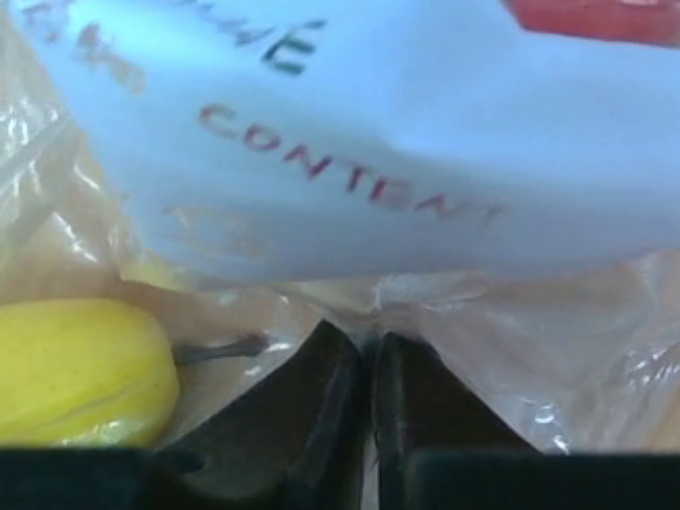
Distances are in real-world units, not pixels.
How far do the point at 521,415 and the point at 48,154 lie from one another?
0.12m

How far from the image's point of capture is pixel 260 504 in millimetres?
52

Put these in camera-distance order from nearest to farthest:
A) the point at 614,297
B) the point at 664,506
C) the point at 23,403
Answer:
the point at 664,506
the point at 23,403
the point at 614,297

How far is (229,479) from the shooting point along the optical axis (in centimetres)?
7.0

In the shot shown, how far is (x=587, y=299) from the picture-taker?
17.7 cm

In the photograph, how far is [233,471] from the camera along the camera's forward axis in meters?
0.07

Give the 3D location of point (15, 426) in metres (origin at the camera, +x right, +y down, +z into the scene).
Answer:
(-0.059, 0.031, 0.155)

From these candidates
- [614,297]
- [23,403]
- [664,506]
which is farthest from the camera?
[614,297]

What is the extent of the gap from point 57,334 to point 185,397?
1.34 inches

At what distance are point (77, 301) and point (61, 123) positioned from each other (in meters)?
0.04

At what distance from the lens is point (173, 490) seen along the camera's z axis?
42mm

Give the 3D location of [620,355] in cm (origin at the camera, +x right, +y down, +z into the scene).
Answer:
(6.4, 2.3, 18.0)

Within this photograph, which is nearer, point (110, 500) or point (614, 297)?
point (110, 500)

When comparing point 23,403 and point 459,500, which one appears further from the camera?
point 23,403

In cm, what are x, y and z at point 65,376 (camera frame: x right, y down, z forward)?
(-5.1, 2.3, 15.7)

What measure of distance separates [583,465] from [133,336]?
141 millimetres

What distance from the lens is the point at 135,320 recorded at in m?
0.17

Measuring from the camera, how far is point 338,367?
0.355ft

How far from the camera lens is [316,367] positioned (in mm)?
107

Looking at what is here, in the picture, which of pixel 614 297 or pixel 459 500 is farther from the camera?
pixel 614 297

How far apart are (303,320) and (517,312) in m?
0.05

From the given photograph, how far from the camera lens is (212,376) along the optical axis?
18.2cm

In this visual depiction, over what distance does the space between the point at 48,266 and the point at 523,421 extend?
0.360ft
